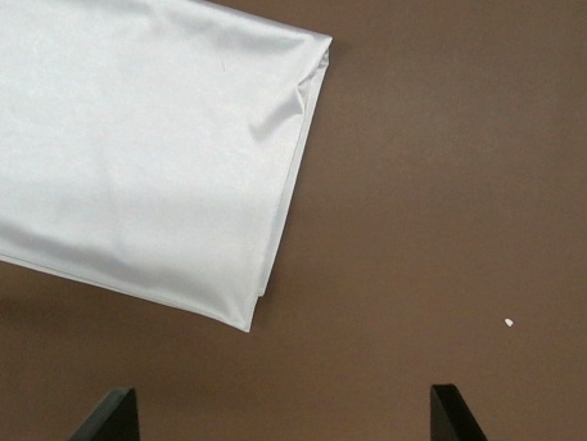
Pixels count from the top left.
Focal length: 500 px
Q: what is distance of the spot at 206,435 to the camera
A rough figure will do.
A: Approx. 62 centimeters.
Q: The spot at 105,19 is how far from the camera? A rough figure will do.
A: Approx. 56 centimeters.
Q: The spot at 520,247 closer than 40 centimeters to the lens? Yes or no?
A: No.
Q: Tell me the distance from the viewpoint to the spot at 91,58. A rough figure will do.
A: Approx. 57 centimeters.
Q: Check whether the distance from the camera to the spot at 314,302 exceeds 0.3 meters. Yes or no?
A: Yes.
